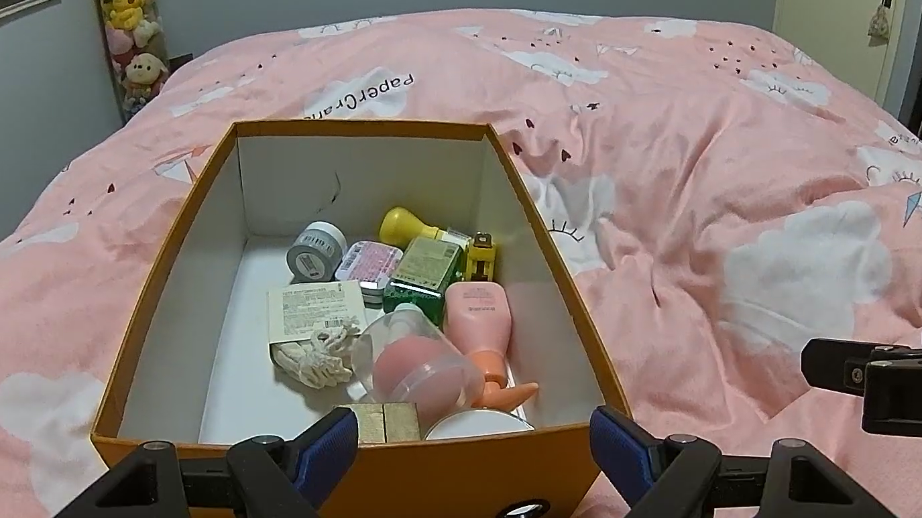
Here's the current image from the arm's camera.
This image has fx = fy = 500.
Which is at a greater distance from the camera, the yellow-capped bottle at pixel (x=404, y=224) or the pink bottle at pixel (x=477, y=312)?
The yellow-capped bottle is more distant.
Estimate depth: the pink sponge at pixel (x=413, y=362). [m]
0.275 metres.
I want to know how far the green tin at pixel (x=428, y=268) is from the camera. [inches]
Maybe 14.7 inches.
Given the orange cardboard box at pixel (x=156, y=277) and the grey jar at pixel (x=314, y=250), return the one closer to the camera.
Looks like the orange cardboard box.
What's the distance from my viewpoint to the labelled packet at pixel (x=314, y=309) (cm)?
32.4 centimetres from the camera.
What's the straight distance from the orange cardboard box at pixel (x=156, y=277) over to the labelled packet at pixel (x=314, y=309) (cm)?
Roughly 12.3 centimetres in a straight line.
